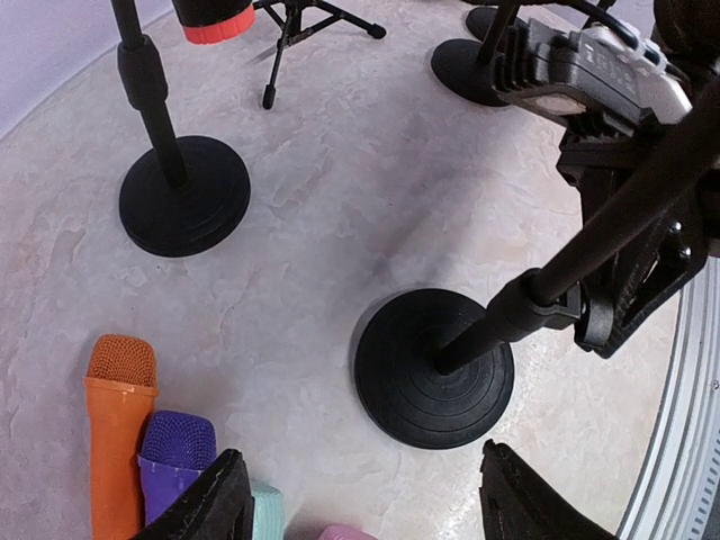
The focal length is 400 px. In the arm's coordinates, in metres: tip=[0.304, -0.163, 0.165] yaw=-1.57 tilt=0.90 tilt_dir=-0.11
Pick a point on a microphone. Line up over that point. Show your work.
Microphone: at (120, 381)
Going straight down, the gripper lands at: (333, 454)
Offset right in the image ≈ -0.125 m
Offset up in the image ≈ 0.033 m
Image right, in the arm's axes = (cos(yaw), sin(yaw)) = (cos(-1.57), sin(-1.57)) = (0.001, -1.000)
Image up, in the arm's axes = (-sin(yaw), cos(yaw)) = (1.000, 0.001)
Move = offset right × image right + offset up × image up = -0.125 × (0.001, -1.000) + 0.033 × (1.000, 0.001) = (0.033, 0.125) m
Target = tip + move = (0.304, -0.163) + (0.033, 0.125) = (0.337, -0.038) m
Length of the move = √(0.033² + 0.125²) = 0.129 m
Lined up to begin with (within 0.02 m)? 0.129 ≥ 0.02, so no
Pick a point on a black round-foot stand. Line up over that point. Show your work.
Black round-foot stand: at (431, 410)
Going straight down, the gripper lands at: (333, 454)
Offset right in the image ≈ 0.064 m
Offset up in the image ≈ 0.027 m
Image right, in the arm's axes = (cos(yaw), sin(yaw)) = (cos(-1.57), sin(-1.57)) = (0.001, -1.000)
Image up, in the arm's axes = (-sin(yaw), cos(yaw)) = (1.000, 0.001)
Move = offset right × image right + offset up × image up = 0.064 × (0.001, -1.000) + 0.027 × (1.000, 0.001) = (0.027, -0.064) m
Target = tip + move = (0.304, -0.163) + (0.027, -0.064) = (0.331, -0.227) m
Length of the move = √(0.027² + (-0.064)²) = 0.069 m
Lined up to begin with (within 0.02 m)? 0.069 ≥ 0.02, so no
